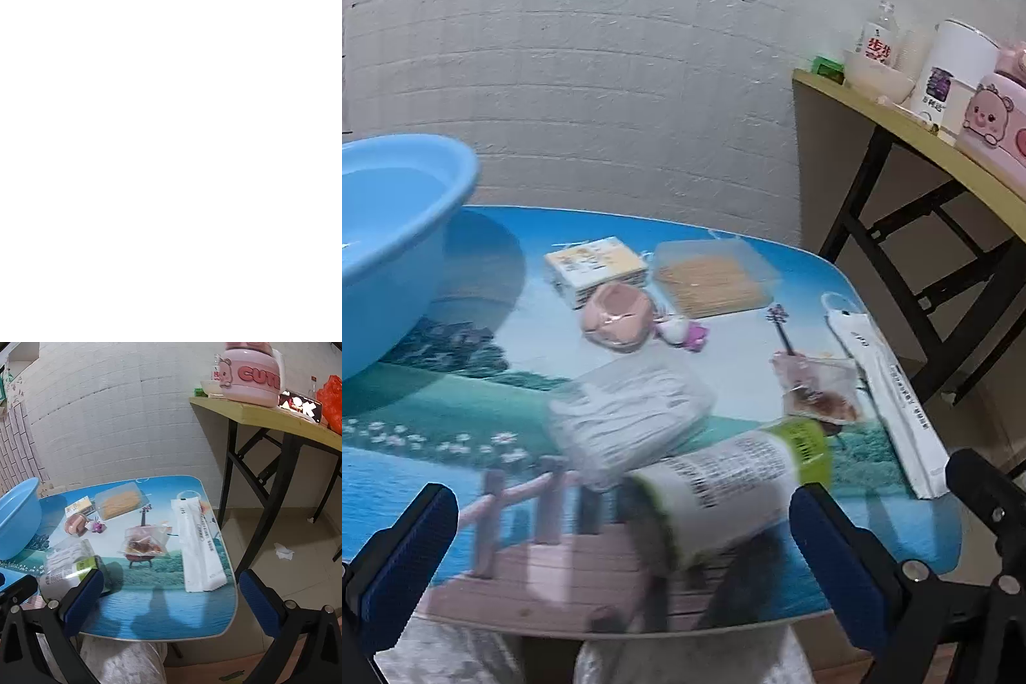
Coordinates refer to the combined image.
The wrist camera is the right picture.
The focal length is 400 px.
Guess how far the green-banded packet seen at (727, 490) is from the lens. I need it in cm.
14.8
What is the distance between the camera and the surface at (493, 353) (cm)?
22.2
From where the camera stands, is the surface at (922, 312) or the surface at (932, 534) closer?
surface at (932, 534)
how far apart the green-banded packet seen at (727, 490) and the surface at (922, 312)
I need it in cm.
49.8
The surface at (768, 482) and the surface at (667, 273): which is further from the camera?
surface at (667, 273)
